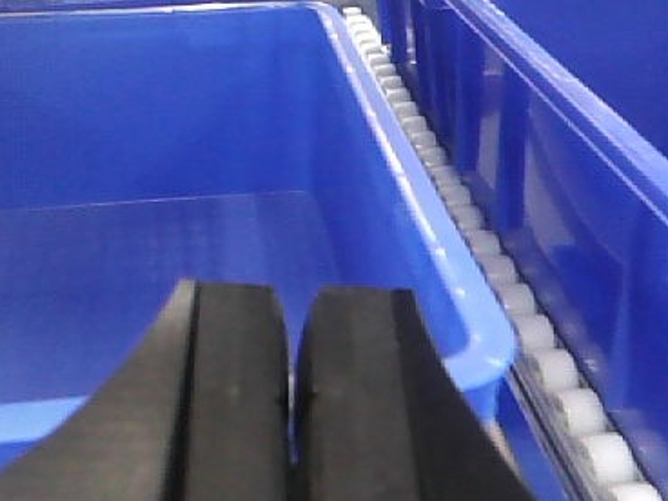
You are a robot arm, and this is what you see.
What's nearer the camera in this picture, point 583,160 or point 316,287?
point 583,160
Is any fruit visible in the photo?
No, there is no fruit visible in the photo.
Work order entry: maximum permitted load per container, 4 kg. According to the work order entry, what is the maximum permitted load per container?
4 kg
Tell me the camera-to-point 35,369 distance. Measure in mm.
528
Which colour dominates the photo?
The dominant colour is blue.
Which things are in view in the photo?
The things in view are gripper fingers, plastic bins and a row of small rollers.
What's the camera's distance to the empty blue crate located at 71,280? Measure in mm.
604
